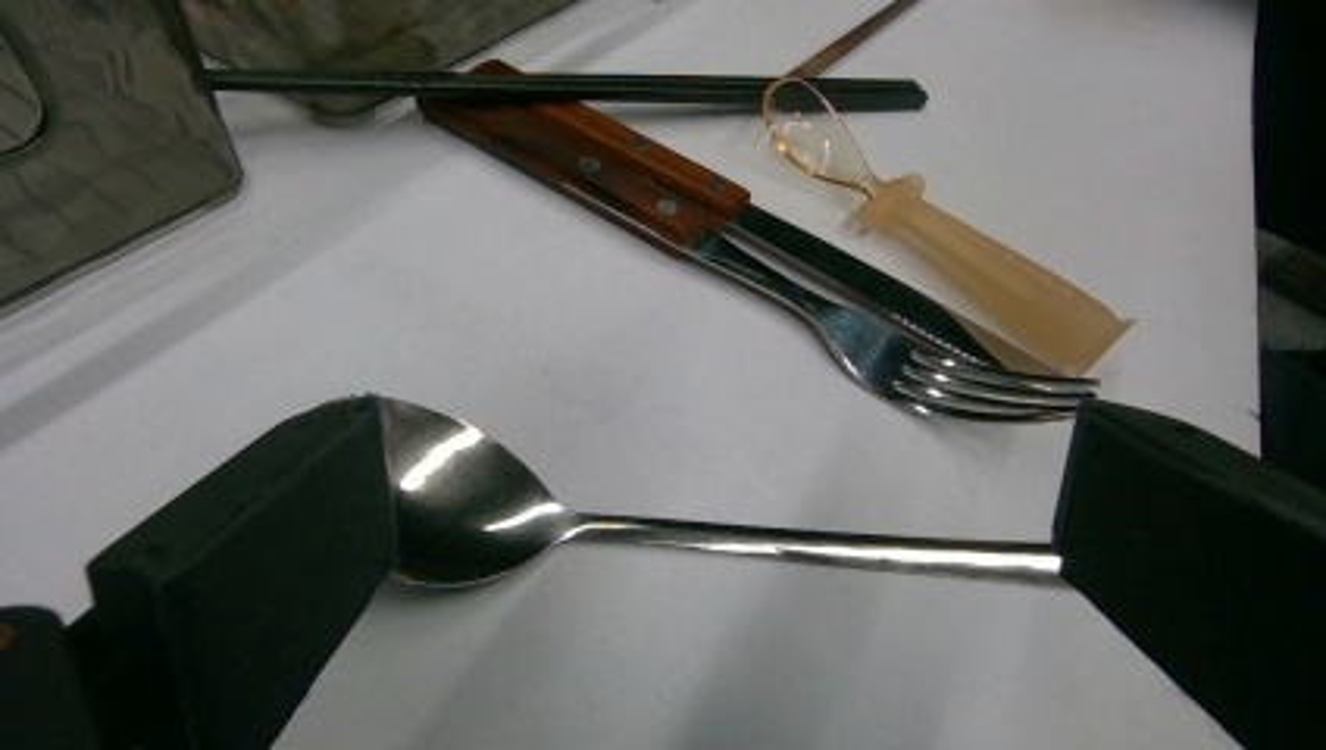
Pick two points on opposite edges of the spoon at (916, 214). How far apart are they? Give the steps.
Actual size ~ 13.0 cm
Endpoints: (764, 101), (1103, 353)
Size in pixels = sqrt((1103 - 764)**2 + (353 - 101)**2) = 422 px
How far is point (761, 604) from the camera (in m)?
0.134
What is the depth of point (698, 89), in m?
0.226
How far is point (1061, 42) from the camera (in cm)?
32.2
